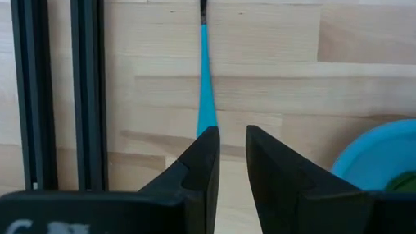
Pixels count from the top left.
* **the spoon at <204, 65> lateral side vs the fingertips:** left
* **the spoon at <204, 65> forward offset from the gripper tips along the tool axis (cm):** 12.9
